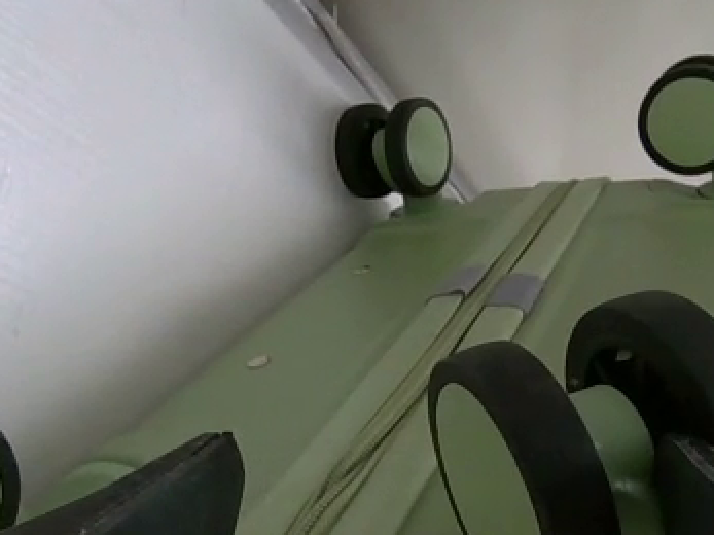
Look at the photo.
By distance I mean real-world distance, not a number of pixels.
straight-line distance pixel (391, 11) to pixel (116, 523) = 0.444 m
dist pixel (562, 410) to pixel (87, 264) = 0.217 m
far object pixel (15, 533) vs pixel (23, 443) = pixel (23, 443)
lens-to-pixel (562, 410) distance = 0.133 m
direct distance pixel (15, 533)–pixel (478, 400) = 0.074 m
